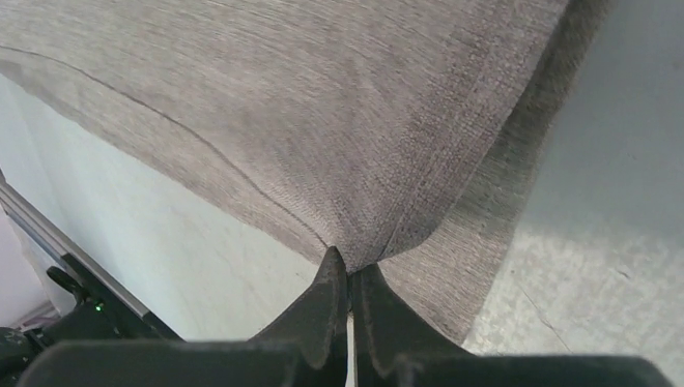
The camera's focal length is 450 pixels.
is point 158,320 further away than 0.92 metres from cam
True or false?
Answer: False
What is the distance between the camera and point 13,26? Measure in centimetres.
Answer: Roughly 26.2 centimetres
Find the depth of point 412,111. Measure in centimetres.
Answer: Roughly 12.7 centimetres
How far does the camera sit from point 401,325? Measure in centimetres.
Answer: Roughly 8.3 centimetres
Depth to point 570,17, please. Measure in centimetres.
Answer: Roughly 10.2 centimetres
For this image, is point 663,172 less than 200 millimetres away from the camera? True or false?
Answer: True
